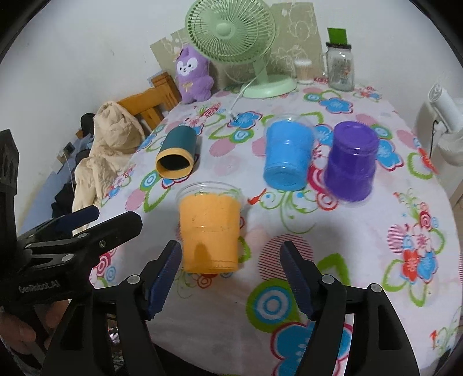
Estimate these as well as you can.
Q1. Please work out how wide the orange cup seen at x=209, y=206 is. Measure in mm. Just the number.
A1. 59

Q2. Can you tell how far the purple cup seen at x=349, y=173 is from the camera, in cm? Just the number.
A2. 15.3

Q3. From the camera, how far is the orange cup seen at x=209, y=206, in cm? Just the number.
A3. 16.6

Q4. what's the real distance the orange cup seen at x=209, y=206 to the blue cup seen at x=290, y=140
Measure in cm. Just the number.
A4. 12.3

